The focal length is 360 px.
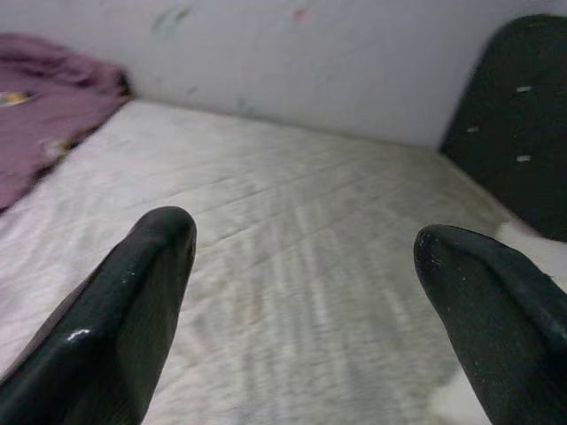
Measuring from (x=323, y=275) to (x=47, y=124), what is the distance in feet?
2.543

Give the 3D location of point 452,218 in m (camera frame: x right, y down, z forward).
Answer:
(0.456, 0.015, 0.988)

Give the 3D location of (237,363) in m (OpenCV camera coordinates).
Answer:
(-0.064, 0.202, 0.482)

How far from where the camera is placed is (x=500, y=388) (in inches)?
2.74

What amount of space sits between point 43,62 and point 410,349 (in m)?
1.273

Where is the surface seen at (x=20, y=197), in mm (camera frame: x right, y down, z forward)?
(-504, -30, 683)

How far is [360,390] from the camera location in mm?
484

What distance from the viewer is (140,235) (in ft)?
0.264

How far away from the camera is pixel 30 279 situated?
1.751 feet

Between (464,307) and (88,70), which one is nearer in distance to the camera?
(464,307)

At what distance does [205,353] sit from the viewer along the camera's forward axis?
48.5 centimetres

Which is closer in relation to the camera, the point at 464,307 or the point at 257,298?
the point at 464,307

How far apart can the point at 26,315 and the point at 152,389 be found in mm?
523

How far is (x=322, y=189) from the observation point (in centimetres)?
96.9

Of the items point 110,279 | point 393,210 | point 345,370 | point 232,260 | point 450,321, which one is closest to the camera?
point 110,279

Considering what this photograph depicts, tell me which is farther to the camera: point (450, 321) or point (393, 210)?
point (393, 210)

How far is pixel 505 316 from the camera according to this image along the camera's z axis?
0.067 metres

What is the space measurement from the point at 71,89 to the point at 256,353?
101.9cm

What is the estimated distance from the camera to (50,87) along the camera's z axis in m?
1.074

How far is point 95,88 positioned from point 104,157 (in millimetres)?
378

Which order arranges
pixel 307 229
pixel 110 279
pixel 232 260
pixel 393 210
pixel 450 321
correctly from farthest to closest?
1. pixel 393 210
2. pixel 307 229
3. pixel 232 260
4. pixel 450 321
5. pixel 110 279

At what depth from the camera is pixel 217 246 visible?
0.680 meters

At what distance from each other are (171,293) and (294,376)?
0.446 meters
